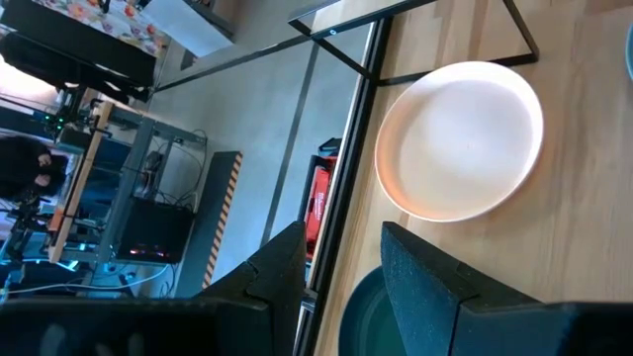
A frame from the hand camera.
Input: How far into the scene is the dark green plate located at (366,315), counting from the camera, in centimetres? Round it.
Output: The dark green plate located at (366,315) sits about 38 cm away.
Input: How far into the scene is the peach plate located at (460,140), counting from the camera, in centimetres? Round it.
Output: The peach plate located at (460,140) sits about 37 cm away.
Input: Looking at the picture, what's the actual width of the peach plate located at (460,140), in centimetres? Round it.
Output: About 19 cm across.
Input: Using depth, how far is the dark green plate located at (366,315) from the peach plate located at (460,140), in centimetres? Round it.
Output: 23 cm
